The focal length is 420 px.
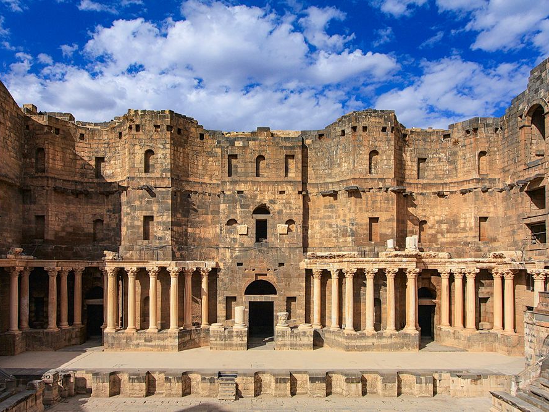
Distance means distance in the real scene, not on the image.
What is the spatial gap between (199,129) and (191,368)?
47.1 ft

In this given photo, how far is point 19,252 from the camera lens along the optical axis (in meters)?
21.4

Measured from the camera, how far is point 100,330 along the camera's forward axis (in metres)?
25.8

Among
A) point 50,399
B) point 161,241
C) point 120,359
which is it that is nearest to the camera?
point 50,399

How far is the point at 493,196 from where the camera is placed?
970 inches

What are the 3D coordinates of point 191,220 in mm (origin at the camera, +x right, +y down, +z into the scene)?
(-5044, 864, 25287)

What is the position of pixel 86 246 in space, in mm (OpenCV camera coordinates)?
(-11264, 2443, 24777)

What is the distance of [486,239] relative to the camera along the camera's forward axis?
24730 millimetres

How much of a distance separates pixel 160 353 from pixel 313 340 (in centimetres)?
810

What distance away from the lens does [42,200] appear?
24.1 m

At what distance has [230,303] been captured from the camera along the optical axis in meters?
24.9

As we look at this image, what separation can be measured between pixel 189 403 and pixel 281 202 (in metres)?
13.1

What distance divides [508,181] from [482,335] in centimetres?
860

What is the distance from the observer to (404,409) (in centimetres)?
1545

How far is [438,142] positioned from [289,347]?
1560cm

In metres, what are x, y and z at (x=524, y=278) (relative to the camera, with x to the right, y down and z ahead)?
(12.92, 3.73, 21.85)

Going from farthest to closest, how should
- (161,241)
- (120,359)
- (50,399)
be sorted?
(161,241) > (120,359) > (50,399)

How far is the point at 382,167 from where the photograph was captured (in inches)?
980

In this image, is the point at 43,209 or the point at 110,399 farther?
the point at 43,209

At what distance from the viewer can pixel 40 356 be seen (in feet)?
66.3

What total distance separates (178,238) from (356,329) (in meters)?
11.3

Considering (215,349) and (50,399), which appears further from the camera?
(215,349)

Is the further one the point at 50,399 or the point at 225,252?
the point at 225,252
